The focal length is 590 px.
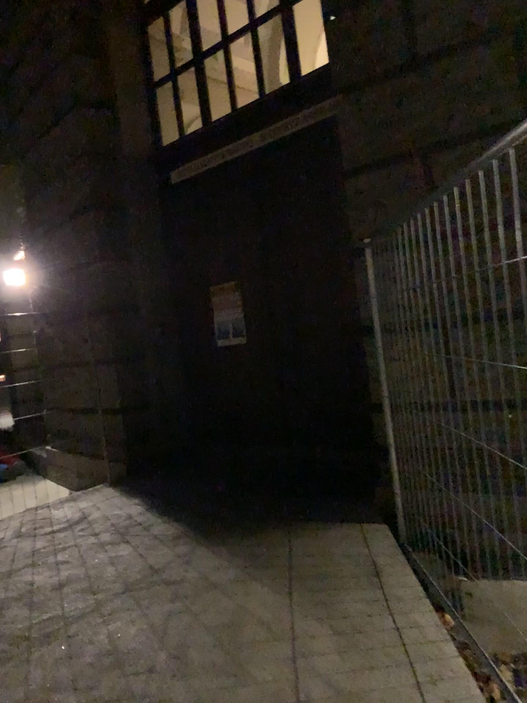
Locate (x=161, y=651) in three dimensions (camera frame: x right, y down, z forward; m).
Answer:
(-0.43, 1.31, 2.50)

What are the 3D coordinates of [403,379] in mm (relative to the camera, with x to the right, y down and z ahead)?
(730, 182, 3029)

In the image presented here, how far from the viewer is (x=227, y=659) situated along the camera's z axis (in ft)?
7.80

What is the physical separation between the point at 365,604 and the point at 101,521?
2290 millimetres

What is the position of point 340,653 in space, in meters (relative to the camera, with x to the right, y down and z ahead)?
(0.31, 1.23, 2.32)

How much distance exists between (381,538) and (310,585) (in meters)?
0.62

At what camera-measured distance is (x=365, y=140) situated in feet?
12.1

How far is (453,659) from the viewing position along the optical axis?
2195mm

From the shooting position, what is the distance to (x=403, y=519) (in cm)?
326

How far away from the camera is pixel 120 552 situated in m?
3.63

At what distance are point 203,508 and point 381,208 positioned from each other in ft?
7.98

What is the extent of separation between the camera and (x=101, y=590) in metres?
3.13

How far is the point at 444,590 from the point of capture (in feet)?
8.66

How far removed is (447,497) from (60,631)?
1901 millimetres

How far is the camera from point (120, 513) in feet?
14.4

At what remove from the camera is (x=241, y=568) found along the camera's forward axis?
3174 millimetres
